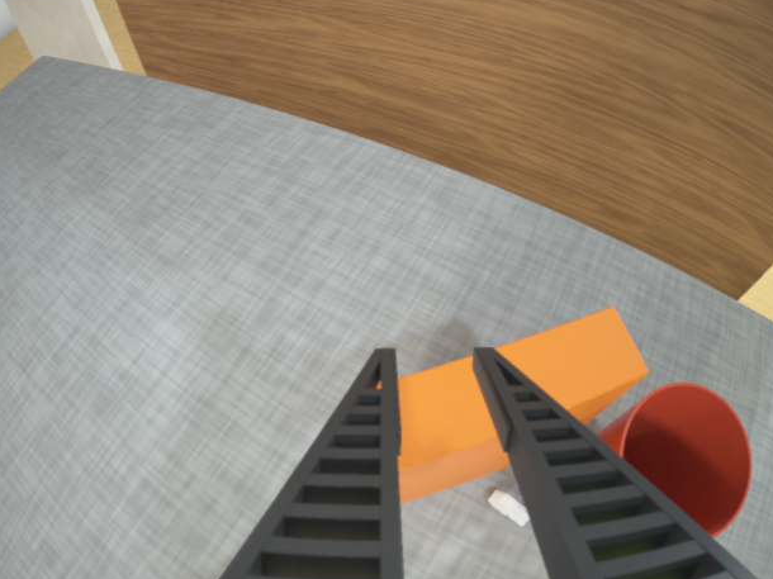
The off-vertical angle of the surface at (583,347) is 90°.
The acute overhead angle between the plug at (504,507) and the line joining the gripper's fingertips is 41°.
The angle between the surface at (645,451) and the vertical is 3°.
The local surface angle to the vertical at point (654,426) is 2°.
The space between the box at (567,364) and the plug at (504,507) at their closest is 0.013m.
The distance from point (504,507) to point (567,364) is 0.162m.
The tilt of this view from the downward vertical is 31°.
